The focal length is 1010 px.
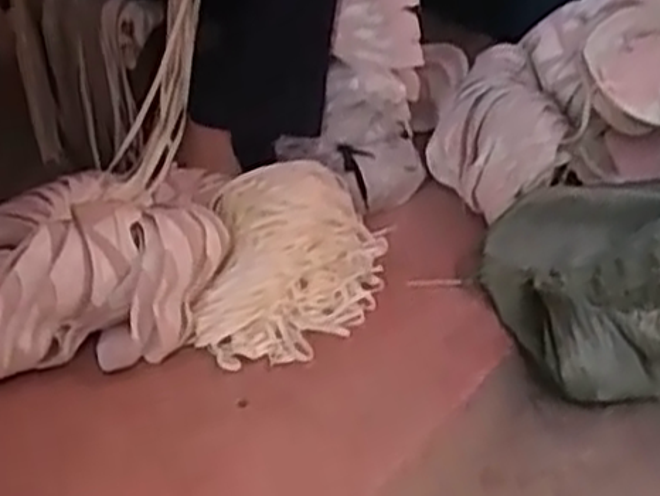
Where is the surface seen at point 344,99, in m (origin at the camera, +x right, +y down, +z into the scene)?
(0.023, -0.236, 1.611)

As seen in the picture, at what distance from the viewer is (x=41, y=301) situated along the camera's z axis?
4.145 feet

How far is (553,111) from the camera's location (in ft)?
5.402

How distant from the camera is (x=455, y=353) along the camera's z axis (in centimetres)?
133.3

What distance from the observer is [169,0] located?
1491 millimetres

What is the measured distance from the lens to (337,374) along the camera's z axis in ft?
4.251

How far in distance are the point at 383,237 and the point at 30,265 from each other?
578 millimetres

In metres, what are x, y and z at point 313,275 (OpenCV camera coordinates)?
(-0.023, 0.039, 1.425)

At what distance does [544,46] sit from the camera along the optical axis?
185.6 cm

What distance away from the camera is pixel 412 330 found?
4.500 ft

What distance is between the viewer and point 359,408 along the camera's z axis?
4.079 feet

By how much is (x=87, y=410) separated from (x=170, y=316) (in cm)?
15.9

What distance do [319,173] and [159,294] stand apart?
0.390 metres

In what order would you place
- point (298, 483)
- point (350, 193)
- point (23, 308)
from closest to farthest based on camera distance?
point (298, 483) < point (23, 308) < point (350, 193)

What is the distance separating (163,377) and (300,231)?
30.7 centimetres

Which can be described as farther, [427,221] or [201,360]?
[427,221]

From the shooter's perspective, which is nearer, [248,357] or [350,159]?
[248,357]

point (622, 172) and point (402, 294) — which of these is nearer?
point (402, 294)

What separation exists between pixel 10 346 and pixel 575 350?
0.695 meters

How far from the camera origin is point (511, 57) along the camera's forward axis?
1969 millimetres

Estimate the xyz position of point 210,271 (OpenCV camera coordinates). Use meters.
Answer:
(-0.161, 0.031, 1.350)

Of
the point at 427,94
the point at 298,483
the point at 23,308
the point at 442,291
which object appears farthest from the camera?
the point at 427,94

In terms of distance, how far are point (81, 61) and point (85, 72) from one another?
5.2 centimetres
